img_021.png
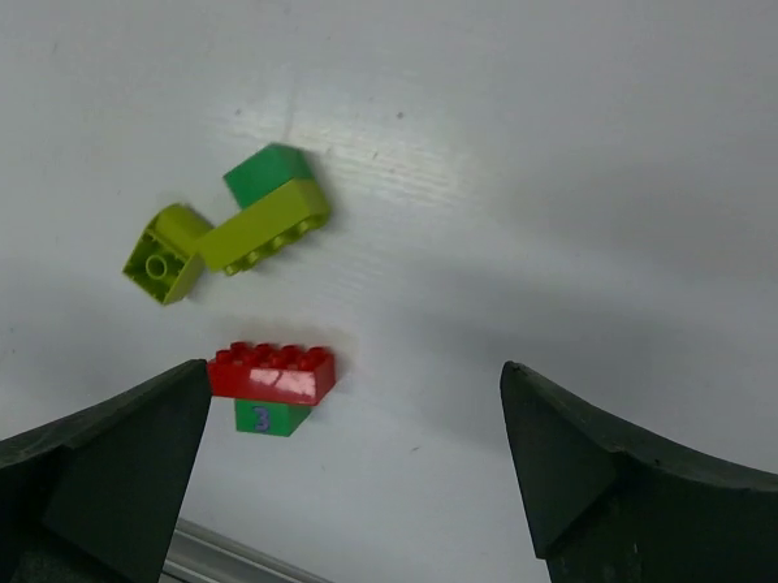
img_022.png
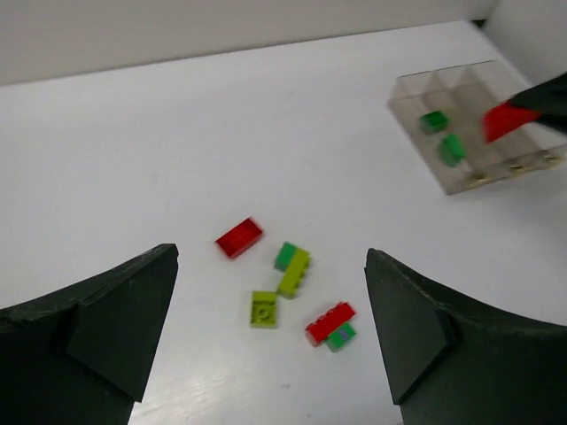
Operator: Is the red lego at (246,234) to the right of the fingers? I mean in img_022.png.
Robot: No
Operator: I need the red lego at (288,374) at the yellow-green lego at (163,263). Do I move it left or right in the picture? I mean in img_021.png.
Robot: left
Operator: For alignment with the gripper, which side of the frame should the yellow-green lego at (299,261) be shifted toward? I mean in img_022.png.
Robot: left
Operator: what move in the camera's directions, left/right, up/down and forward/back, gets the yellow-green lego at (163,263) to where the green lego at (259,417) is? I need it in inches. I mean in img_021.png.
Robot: right by 2.3; down by 3.3; back by 0.7
